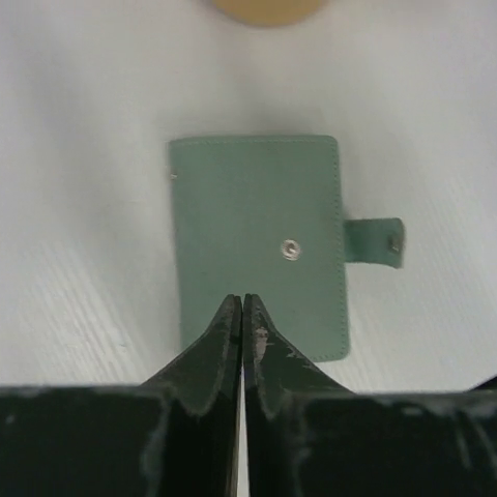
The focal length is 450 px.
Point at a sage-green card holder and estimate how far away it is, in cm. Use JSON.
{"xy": [267, 240], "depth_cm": 20.4}
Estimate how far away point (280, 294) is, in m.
0.204
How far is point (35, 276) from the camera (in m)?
0.207
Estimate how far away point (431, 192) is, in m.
0.230
